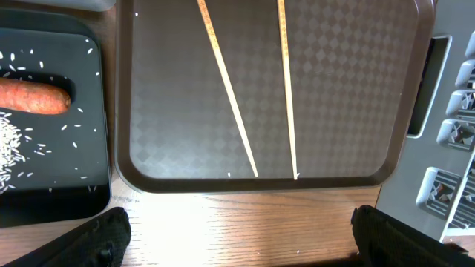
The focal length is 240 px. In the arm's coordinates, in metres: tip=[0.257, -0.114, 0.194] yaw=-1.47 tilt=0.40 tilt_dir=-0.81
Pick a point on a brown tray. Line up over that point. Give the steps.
Brown tray: at (358, 40)
Where the gripper would land: (183, 127)
Offset right in the image ≈ 0.238 m
Offset up in the image ≈ 0.111 m
Image right, in the arm's axes = (cos(yaw), sin(yaw)) = (cos(-1.47), sin(-1.47)) = (0.101, -0.995)
Image up, in the arm's axes = (-sin(yaw), cos(yaw)) = (0.995, 0.101)
Move = offset right × image right + offset up × image up = 0.238 × (0.101, -0.995) + 0.111 × (0.995, 0.101) = (0.134, -0.226) m
New position = tip + move = (0.257, -0.114) + (0.134, -0.226) = (0.391, -0.340) m
Length of the move = √(0.134² + (-0.226)²) = 0.263 m
Lined up to begin with (within 0.02 m)? 0.263 ≥ 0.02, so no
